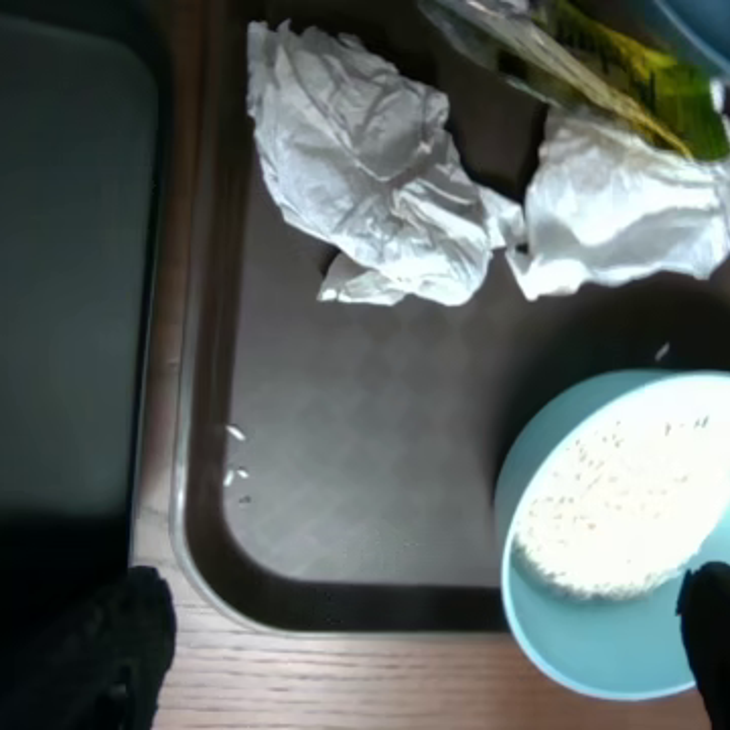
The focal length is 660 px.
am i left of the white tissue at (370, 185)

no

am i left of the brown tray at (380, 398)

no

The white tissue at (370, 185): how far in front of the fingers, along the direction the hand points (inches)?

For the fingertips to be even with the white tissue at (370, 185), the arm must advance 4.6 inches.

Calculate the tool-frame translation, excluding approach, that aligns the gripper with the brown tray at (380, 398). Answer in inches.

Aligning the claw with the brown tray at (380, 398) in the gripper's frame takes 0.6 inches to the left and 1.6 inches down.

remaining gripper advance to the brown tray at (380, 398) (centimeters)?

The fingertips would draw even with the brown tray at (380, 398) after a forward move of 13.2 centimeters.

